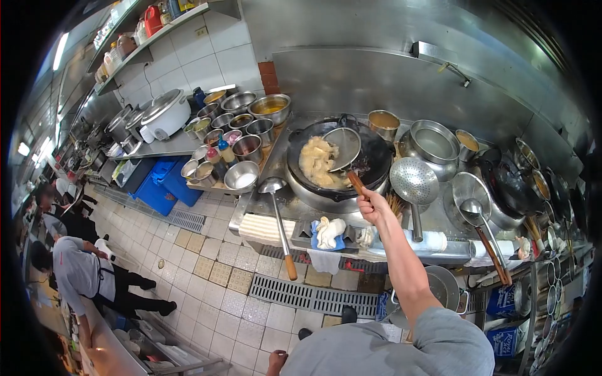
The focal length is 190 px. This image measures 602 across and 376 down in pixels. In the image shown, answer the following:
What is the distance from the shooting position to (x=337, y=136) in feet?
2.900

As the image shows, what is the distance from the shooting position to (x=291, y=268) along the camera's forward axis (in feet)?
2.029

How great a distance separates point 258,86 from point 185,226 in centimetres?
161.9

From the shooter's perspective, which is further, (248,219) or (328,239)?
(248,219)

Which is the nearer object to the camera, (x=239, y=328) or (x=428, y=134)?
(x=428, y=134)

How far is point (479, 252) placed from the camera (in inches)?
20.77

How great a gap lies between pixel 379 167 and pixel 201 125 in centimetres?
112.8

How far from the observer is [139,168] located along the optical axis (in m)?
1.428

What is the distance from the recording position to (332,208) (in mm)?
862

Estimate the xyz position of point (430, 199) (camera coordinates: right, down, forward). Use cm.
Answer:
(56.9, 0.5, 75.9)

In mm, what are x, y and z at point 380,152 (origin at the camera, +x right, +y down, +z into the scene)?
(328, -203, 797)

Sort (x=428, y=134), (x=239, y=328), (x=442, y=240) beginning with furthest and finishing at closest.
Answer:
(x=239, y=328) > (x=428, y=134) > (x=442, y=240)

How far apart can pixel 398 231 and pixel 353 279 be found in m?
1.033

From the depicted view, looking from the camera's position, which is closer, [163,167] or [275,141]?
[275,141]

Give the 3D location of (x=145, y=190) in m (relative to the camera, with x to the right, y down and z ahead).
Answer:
(-2.246, -0.102, 1.972)

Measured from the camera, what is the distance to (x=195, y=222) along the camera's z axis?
1804mm

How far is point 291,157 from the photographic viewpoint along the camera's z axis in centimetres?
83.0

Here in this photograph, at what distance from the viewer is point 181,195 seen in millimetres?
1803

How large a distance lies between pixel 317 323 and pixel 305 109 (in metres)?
1.556

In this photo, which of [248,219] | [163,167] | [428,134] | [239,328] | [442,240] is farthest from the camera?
[163,167]

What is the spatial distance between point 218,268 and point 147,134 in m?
1.398

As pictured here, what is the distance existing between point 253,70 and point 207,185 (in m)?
0.889

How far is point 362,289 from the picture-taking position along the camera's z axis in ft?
4.228
